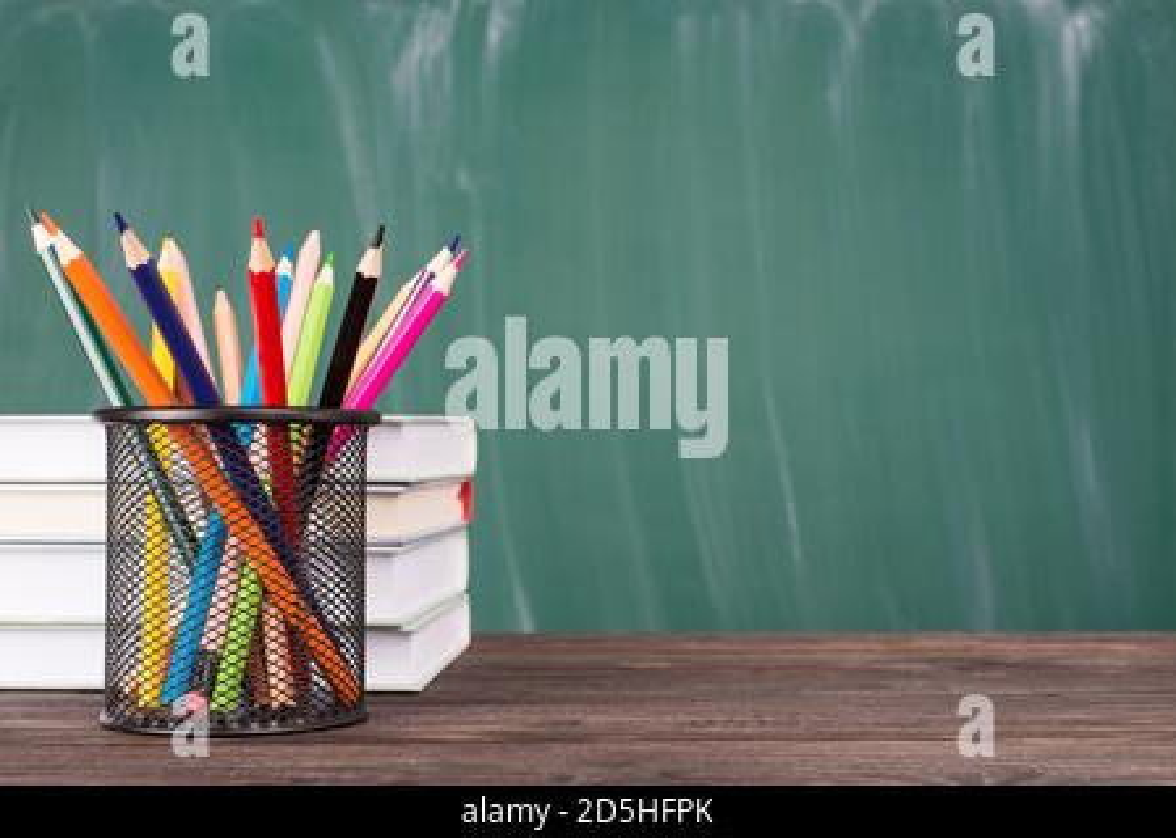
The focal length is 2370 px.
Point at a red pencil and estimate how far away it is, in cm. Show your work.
Position in the image: (276, 443)
Endpoints: (255, 218), (281, 705)
Apparent size = √((281 - 255)² + (705 - 218)²) = 488 px
True size ≈ 14.6 cm
Depth = focal length · true size / apparent size = 2370 · 14.6 / 488 = 70.9 cm
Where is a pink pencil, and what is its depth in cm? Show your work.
Position in the image: (404, 336)
Endpoints: (336, 438), (467, 252)
Apparent size = √((467 - 336)² + (438 - 252)²) = 228 px
True size ≈ 7.2 cm
Depth = focal length · true size / apparent size = 2370 · 7.2 / 228 = 74.8 cm
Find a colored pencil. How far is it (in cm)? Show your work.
Position in the image: (234, 475)
Endpoints: (119, 218), (344, 700)
Apparent size = √((344 - 119)² + (700 - 218)²) = 532 px
True size ≈ 15.8 cm
Depth = focal length · true size / apparent size = 2370 · 15.8 / 532 = 70.4 cm
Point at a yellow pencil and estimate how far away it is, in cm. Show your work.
Position in the image: (155, 553)
Endpoints: (150, 705), (166, 281)
Apparent size = √((166 - 150)² + (705 - 281)²) = 424 px
True size ≈ 12.9 cm
Depth = focal length · true size / apparent size = 2370 · 12.9 / 424 = 72.1 cm
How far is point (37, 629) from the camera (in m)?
0.79
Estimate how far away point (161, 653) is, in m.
0.71
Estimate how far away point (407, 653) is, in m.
0.78
